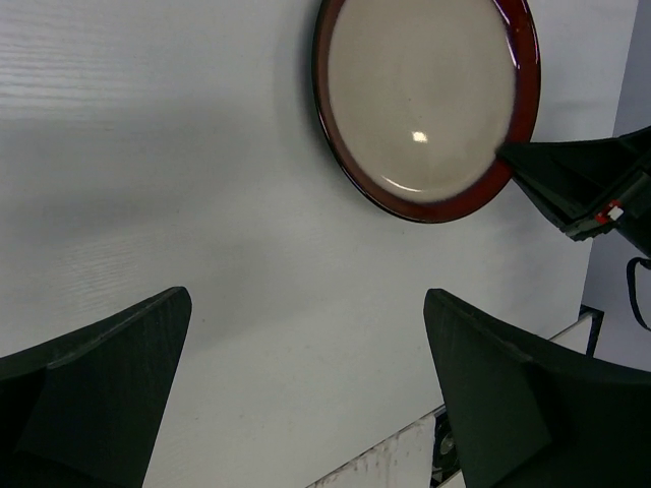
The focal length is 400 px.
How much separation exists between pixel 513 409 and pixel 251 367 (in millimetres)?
231

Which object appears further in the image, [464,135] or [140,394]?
[464,135]

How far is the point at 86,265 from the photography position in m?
0.211

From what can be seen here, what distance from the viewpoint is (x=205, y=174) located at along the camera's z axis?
9.25 inches

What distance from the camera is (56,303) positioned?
0.207 metres

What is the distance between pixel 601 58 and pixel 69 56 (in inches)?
21.63

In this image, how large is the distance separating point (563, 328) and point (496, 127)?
41.3 cm

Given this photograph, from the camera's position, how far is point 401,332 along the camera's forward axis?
377mm

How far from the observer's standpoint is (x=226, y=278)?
0.259 metres

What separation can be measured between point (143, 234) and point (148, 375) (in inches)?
5.03

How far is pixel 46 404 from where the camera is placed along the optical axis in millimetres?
73

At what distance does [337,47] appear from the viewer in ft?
0.812

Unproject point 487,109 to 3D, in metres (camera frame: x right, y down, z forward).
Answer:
(0.135, -0.115, 0.321)

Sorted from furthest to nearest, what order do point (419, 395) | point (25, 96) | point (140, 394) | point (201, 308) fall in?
point (419, 395) → point (201, 308) → point (25, 96) → point (140, 394)

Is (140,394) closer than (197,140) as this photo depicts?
Yes

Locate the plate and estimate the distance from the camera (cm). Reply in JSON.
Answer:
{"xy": [422, 97], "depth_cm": 29.3}

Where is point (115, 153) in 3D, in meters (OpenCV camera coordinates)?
(-0.107, -0.051, 0.205)

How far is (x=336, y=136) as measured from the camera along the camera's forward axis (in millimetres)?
254
